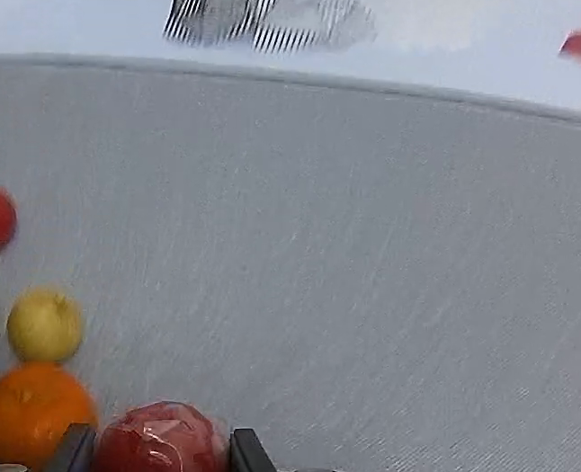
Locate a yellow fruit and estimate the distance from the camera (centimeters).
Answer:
(44, 324), 20.9 centimeters

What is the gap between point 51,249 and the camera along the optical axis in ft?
0.849

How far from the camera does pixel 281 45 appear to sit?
0.369 m

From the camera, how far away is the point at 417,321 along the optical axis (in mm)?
239

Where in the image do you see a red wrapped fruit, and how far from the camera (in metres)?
(161, 470), 0.123 metres

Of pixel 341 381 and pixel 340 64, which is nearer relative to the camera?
pixel 341 381

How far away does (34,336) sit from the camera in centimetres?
20.8

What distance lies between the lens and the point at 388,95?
339mm

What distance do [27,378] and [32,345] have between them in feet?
0.078

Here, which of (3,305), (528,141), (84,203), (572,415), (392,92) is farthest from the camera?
(392,92)

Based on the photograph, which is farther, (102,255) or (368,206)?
(368,206)

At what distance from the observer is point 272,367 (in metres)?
0.223

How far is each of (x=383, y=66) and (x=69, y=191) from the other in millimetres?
179

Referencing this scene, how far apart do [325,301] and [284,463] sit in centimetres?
6.6

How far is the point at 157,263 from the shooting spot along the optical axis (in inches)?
10.02

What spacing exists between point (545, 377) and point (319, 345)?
0.267 feet

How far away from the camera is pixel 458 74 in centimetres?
35.2

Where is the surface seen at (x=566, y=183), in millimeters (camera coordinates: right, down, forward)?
(129, -25, 296)

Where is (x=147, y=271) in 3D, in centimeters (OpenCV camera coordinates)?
(-5.4, 1.3, 25.2)
